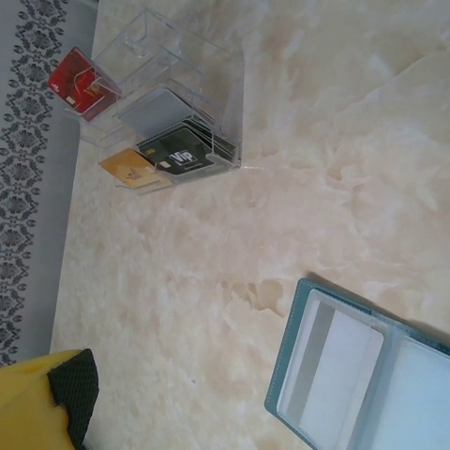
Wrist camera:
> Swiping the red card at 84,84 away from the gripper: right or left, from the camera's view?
left
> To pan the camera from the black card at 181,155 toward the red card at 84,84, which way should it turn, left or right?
left
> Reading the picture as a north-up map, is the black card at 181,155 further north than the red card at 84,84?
no
